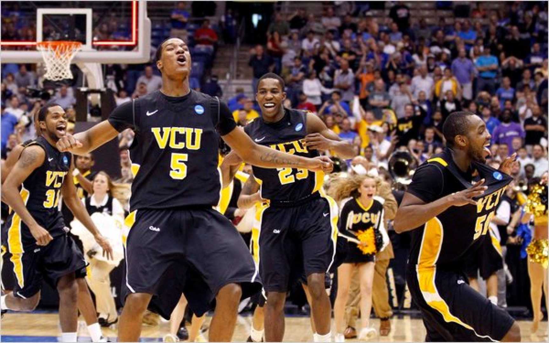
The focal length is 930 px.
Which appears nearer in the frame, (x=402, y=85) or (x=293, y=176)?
(x=293, y=176)

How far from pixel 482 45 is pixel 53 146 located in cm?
1469

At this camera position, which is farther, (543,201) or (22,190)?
(543,201)

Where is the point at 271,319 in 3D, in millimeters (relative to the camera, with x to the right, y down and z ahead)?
(-24, 1200, 7520)

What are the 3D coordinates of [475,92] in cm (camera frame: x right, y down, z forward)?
(428, -168, 1980)

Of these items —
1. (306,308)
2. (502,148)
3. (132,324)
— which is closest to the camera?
(132,324)

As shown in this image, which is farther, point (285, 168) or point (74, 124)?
point (74, 124)

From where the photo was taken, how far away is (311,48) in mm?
21703

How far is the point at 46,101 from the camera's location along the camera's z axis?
19.0 m

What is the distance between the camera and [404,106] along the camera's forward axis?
18734 mm

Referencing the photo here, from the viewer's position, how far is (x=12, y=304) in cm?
855

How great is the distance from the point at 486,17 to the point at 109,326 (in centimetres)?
1441

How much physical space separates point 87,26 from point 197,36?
1030 cm

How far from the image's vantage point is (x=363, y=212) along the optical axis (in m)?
11.0

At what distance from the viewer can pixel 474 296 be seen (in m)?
5.84

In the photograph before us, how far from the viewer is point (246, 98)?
18.7 metres

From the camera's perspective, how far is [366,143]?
1731 cm

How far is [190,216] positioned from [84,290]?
3.10 metres

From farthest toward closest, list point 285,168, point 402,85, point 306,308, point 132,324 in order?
point 402,85 > point 306,308 > point 285,168 > point 132,324

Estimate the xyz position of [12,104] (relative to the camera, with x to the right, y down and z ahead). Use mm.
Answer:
(-5382, -1379, 19062)

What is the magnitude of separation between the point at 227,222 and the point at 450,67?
15299 millimetres

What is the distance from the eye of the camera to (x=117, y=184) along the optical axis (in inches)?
475

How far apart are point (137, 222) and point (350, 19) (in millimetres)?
17653
